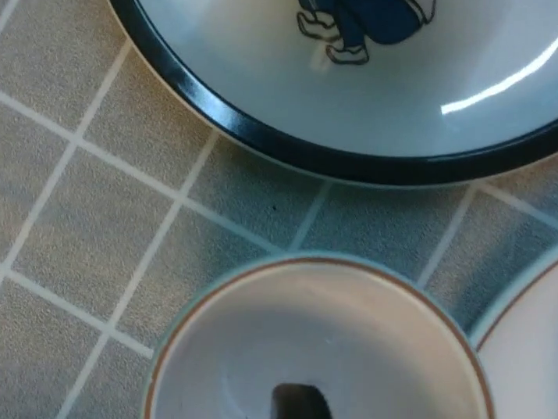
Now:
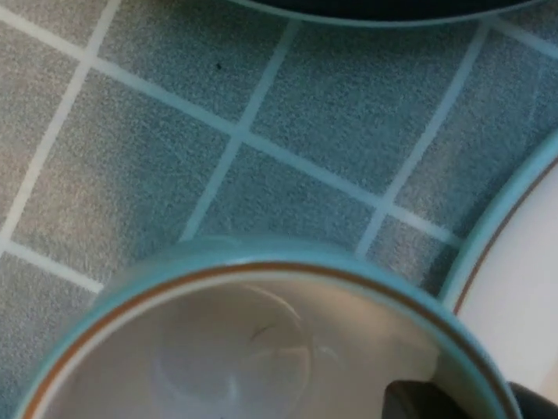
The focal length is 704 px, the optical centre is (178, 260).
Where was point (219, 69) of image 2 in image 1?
[275, 210]
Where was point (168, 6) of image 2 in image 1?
[240, 166]
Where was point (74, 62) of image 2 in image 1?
[170, 201]
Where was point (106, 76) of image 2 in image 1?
[192, 211]
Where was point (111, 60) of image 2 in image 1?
[196, 200]
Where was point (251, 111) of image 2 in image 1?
[297, 241]
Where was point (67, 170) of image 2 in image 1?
[161, 278]
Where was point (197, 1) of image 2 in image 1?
[261, 164]
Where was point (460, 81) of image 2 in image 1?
[454, 227]
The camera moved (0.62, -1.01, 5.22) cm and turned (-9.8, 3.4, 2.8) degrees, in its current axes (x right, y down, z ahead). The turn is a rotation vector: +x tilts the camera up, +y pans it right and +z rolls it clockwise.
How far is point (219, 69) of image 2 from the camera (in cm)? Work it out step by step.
In image 1: (275, 210)
Lens distortion: small
Corrected for the turn = (275, 210) rotated by (9.8, -3.4, -2.8) degrees = (229, 83)
Disparity in y = 83 - 69 = 14 px
Pixels from centre = 83 - 260 = -177 px
Depth = (focal length · move down - pixels from centre · move ahead) / disparity = (704 · (-1.01) - (-177) · 5.22) / 14 = (-711.04 - (-923.94)) / 14 = 212.9 / 14 = 15.2 cm
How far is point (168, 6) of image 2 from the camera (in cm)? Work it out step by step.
In image 1: (240, 166)
Lens distortion: small
Corrected for the turn = (240, 166) rotated by (9.8, -3.4, -2.8) degrees = (192, 38)
Disparity in y = 38 - 6 = 32 px
Pixels from centre = 38 - 260 = -222 px
Depth = (focal length · move down - pixels from centre · move ahead) / disparity = (704 · (-1.01) - (-222) · 5.22) / 32 = (-711.04 - (-1158.84)) / 32 = 447.8 / 32 = 14.0 cm
